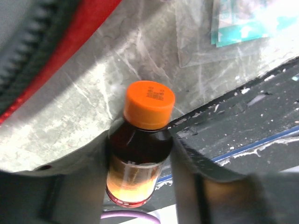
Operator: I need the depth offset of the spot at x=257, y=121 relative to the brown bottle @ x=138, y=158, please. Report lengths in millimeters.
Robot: Roughly 32 mm.
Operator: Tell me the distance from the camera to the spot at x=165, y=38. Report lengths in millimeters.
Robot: Roughly 107 mm.
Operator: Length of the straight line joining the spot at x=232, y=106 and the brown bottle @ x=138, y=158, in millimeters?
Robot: Roughly 81 mm.
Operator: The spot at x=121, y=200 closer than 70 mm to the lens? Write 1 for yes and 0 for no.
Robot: 0
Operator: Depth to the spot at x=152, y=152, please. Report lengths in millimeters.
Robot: Roughly 114 mm.
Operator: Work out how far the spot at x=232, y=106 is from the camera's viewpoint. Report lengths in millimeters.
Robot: Roughly 137 mm.
